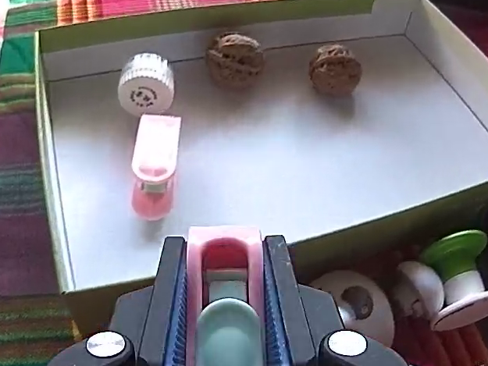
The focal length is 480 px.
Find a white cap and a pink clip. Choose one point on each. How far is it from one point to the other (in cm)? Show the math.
White cap: at (145, 86), depth ≈ 22.3 cm
Pink clip: at (154, 159), depth ≈ 18.8 cm
Gap across the image ≈ 3.3 cm
Depth gap = 22.3 − 18.8 = 3.5 cm
Straight-line distance = √(gap across the image² + depth gap²) = √(3.3² + 3.5²) = 4.8 cm
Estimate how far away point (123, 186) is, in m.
0.207
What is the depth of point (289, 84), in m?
0.265
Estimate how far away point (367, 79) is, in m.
0.277
